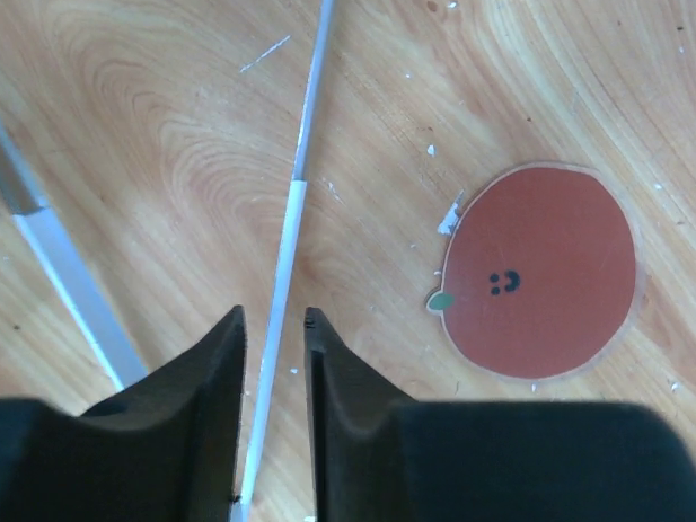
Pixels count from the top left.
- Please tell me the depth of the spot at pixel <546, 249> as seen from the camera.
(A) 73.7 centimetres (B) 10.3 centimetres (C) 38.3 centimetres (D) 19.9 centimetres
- D
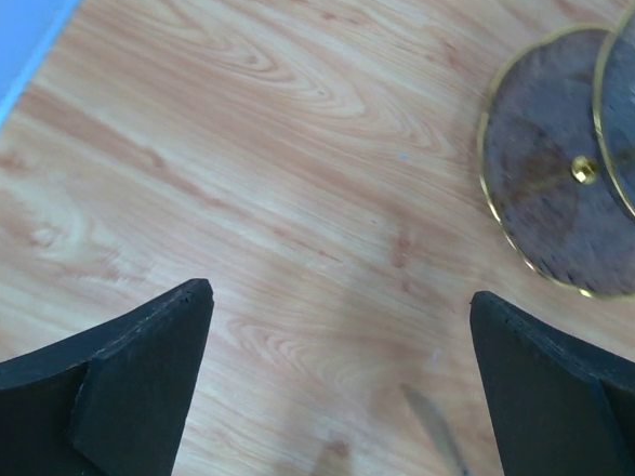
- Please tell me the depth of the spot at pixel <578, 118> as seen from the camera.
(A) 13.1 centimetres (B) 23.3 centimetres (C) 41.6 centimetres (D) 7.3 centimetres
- C
